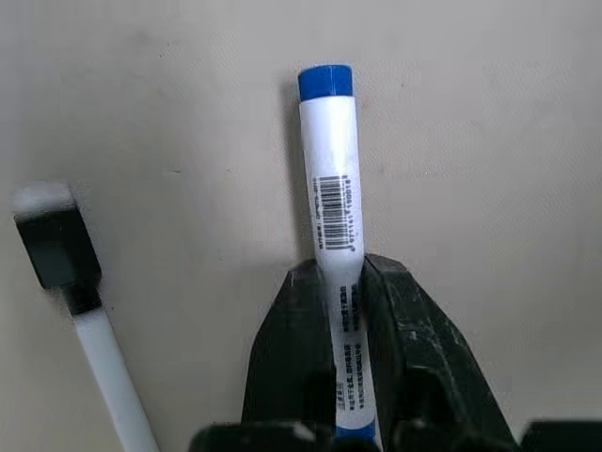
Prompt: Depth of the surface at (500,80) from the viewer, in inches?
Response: 3.8in.

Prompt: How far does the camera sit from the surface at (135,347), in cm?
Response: 10.7cm.

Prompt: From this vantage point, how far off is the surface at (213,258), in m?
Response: 0.104m.

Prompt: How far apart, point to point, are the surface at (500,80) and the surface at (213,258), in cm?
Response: 9.1cm.

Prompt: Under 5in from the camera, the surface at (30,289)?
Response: Yep.

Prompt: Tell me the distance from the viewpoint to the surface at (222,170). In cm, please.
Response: 10.0cm.

